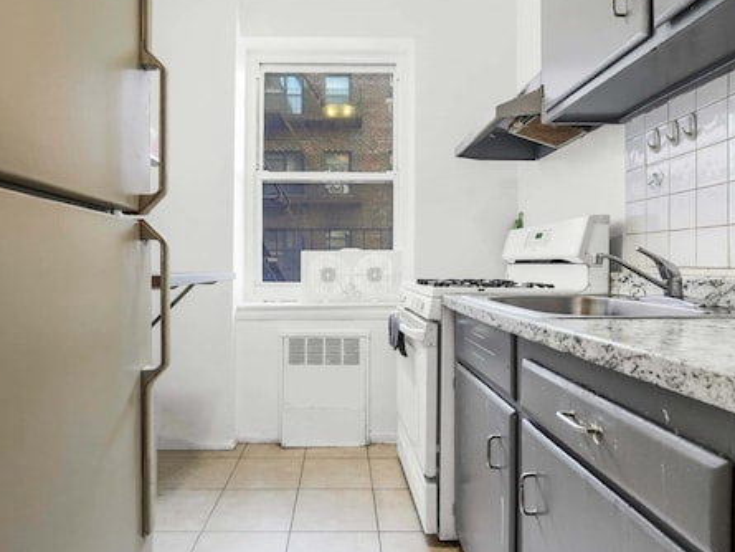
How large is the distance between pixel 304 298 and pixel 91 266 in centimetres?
219

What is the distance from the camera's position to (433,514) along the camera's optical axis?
184 centimetres

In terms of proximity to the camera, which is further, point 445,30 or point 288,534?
point 445,30

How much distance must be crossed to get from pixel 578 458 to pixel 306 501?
5.24 ft

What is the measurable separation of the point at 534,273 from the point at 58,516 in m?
2.06

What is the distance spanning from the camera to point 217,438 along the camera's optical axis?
2.74m

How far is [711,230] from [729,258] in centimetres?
11

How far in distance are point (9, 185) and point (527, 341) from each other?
0.98 m

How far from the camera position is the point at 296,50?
9.83 ft

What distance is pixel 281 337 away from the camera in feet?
9.22

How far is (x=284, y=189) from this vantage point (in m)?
3.10

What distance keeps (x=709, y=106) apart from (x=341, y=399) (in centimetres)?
214

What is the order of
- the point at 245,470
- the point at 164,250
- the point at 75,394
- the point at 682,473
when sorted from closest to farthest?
the point at 682,473
the point at 75,394
the point at 164,250
the point at 245,470

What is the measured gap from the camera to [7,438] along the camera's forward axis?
580 millimetres

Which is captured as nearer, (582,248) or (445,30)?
(582,248)

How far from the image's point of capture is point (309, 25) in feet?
9.35

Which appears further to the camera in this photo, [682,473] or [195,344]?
[195,344]

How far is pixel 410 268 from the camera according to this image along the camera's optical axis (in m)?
2.96

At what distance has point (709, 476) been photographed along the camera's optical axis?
1.77 ft

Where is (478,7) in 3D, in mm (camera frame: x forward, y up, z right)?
(2855, 1557, 635)

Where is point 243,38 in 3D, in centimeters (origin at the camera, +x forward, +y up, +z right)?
(285, 141, -74)

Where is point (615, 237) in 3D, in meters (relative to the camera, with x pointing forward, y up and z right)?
(1.92, 0.15, 0.94)

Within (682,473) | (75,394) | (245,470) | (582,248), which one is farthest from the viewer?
(245,470)
